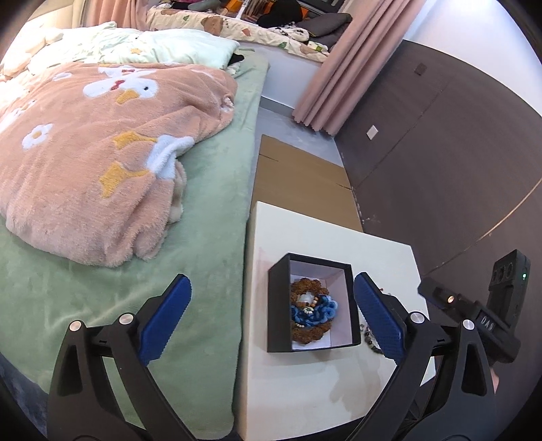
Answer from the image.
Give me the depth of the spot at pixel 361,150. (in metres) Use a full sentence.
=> The z-distance from the camera to the spot at pixel 361,150 is 1.366 m.
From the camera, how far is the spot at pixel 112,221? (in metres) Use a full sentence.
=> The depth of the spot at pixel 112,221 is 0.180 m.
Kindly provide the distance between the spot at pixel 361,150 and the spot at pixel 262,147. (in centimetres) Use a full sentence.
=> The direct distance between the spot at pixel 361,150 and the spot at pixel 262,147 works out to 72.6 cm.
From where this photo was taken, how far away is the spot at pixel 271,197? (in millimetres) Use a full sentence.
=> In this image, the depth of the spot at pixel 271,197 is roughly 1028 mm.
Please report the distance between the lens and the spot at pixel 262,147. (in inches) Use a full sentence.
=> The range from the camera to the spot at pixel 262,147 is 49.3 in.
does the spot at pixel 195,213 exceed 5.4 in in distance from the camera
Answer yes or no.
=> yes
